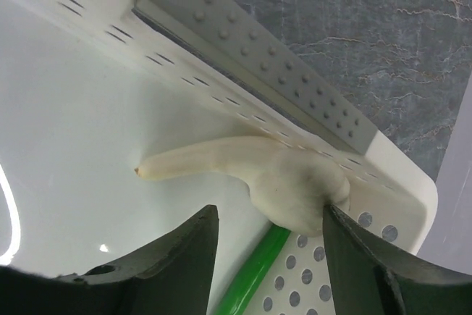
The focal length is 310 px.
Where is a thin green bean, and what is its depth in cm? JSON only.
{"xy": [246, 290], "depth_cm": 19.2}
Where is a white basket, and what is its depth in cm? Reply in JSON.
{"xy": [77, 108], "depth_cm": 12.7}
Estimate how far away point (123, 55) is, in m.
0.124
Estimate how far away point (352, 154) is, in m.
0.112
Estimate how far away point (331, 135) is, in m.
0.101
